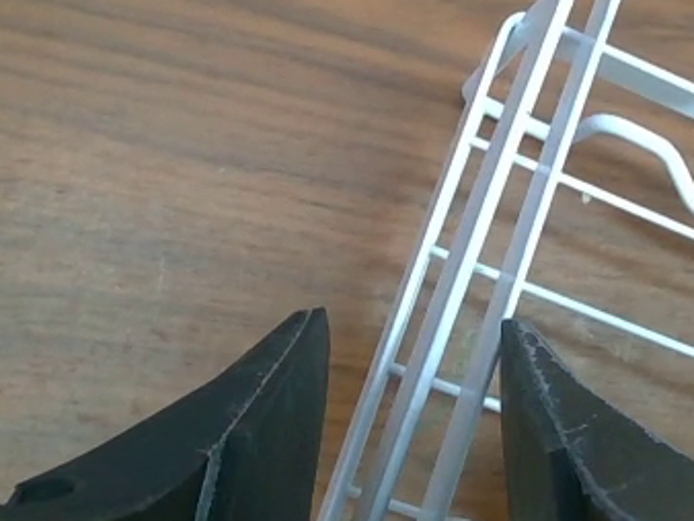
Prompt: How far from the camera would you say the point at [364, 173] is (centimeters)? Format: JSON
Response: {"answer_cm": 22.1}

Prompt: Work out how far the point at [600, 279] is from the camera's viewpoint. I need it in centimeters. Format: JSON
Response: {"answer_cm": 22.4}

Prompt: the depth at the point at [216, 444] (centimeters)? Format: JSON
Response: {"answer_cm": 9.2}

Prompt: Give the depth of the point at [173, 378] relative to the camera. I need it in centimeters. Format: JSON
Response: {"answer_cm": 21.4}

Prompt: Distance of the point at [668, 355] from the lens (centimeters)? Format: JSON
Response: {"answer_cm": 22.4}

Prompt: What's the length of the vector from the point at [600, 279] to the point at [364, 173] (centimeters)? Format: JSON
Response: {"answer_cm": 7.4}

